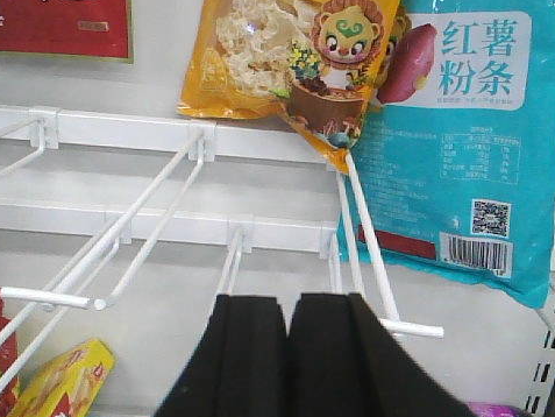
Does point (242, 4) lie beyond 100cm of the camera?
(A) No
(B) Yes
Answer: A
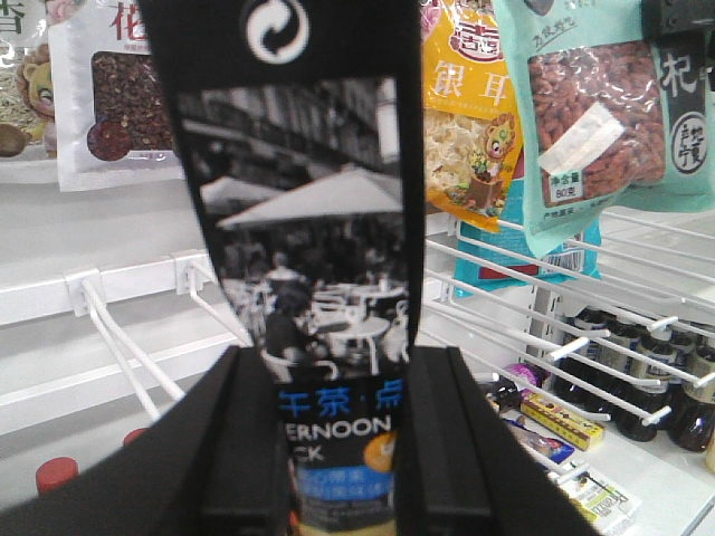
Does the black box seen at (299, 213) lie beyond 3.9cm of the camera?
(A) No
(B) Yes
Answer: B
